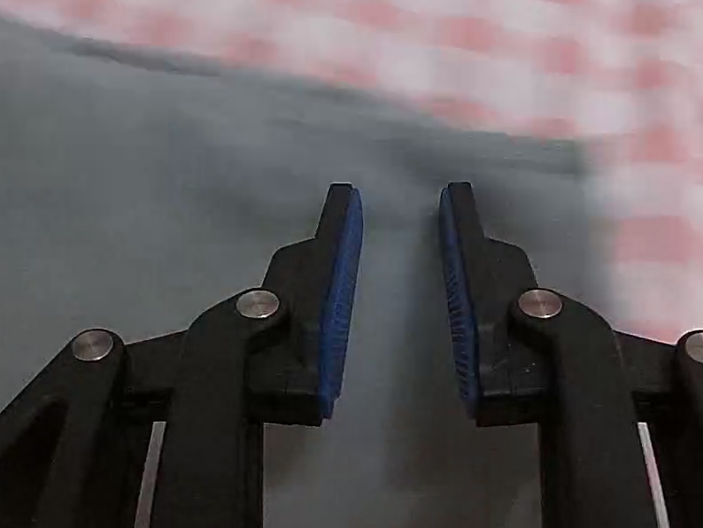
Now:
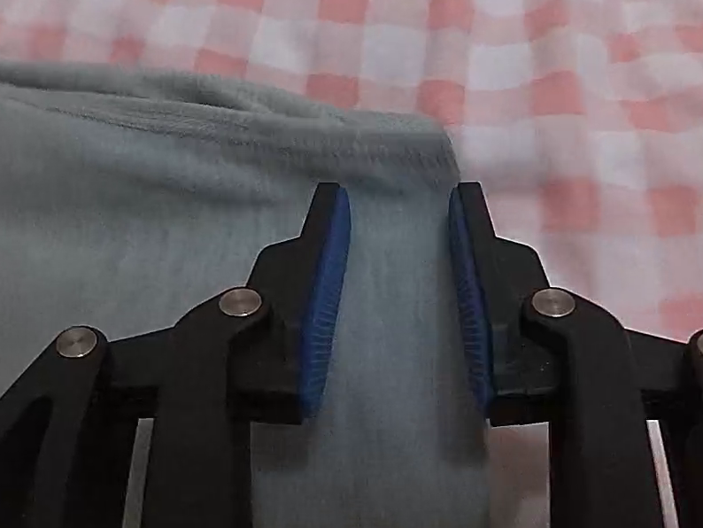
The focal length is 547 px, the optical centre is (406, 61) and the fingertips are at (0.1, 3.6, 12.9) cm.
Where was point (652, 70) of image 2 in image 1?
out of view
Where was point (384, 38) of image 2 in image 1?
[503, 76]
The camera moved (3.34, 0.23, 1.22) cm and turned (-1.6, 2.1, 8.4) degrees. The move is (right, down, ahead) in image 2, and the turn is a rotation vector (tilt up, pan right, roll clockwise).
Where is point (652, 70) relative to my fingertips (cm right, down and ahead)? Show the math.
Same point in image 1: out of view, so can't triangulate
Depth ≈ 17.3 cm
Right of the camera ≈ 8.4 cm
Down from the camera ≈ 0.3 cm
Offset = (right, down, depth) − fingertips = (8.4, 0.3, 17.3) − (0.1, 3.6, 12.9) = (8.3, -3.3, 4.4) cm
Between the fingers? no
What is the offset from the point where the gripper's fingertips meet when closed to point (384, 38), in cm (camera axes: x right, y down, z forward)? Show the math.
Same point in image 1: (503, 76)
Lens distortion: small
Without the rotation = (503, 76) rotated by (1.6, -2.1, -8.4) degrees = (483, 48)
Disparity in x = 483 − 384 = 99 px
Pixels from centre = 483 − 406 = 77 px
Depth = (focal length × move right − pixels from centre × move ahead) ÷ disparity = (547 × 3.34 − 77 × 1.22) ÷ 99 = (1826.98 − 93.94) ÷ 99 = 1733.04 ÷ 99 = 17.5 cm
Right of the camera = (x − centre x) × depth ÷ focal length = (384 − 406) × 17.5 ÷ 547 = -0.7 cm
Down from the camera = (y − centre y) × depth ÷ focal length = (38 − 61) × 17.5 ÷ 547 = -0.7 cm
Offset = (right, down, depth) − fingertips = (-0.7, -0.7, 17.5) − (0.1, 3.6, 12.9) = (-0.8, -4.3, 4.6) cm
Between the fingers? no
